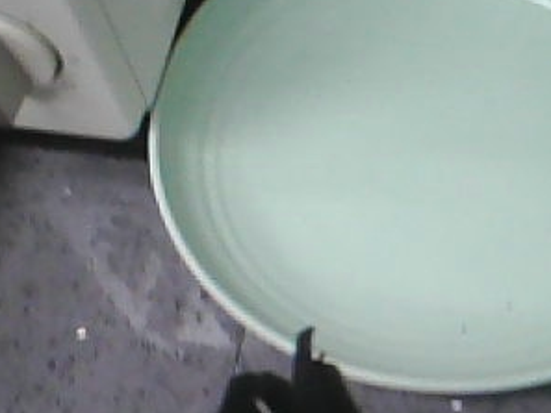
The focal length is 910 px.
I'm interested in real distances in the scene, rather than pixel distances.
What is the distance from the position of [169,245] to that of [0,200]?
0.07 meters

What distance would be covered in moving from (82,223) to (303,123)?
8.9 cm

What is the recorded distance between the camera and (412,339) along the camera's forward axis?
0.953 ft

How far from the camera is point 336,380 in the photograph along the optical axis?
4.33 inches

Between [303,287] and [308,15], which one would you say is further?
[308,15]

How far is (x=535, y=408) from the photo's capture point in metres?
0.29

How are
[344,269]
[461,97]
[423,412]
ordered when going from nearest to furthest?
[423,412]
[344,269]
[461,97]

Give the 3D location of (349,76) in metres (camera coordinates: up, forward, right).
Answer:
(0.049, 0.345, 0.028)

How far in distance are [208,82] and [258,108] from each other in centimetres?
2.1

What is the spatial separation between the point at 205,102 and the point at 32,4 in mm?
93

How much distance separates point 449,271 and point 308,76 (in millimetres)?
93

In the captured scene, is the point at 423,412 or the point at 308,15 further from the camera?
the point at 308,15

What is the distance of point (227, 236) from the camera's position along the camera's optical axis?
313mm

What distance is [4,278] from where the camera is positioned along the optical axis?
32.5cm

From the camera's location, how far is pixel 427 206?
0.32m

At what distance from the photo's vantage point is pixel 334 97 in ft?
1.12

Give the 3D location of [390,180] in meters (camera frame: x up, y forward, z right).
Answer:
(0.009, 0.324, 0.041)

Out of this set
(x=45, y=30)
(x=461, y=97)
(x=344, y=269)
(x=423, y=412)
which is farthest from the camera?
(x=461, y=97)

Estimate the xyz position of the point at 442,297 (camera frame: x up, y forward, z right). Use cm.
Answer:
(-3.0, 30.1, 5.5)

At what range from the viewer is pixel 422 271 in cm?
30.6

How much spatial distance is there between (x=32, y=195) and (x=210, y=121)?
0.239 ft

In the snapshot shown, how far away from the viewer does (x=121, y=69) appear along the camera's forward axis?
284mm
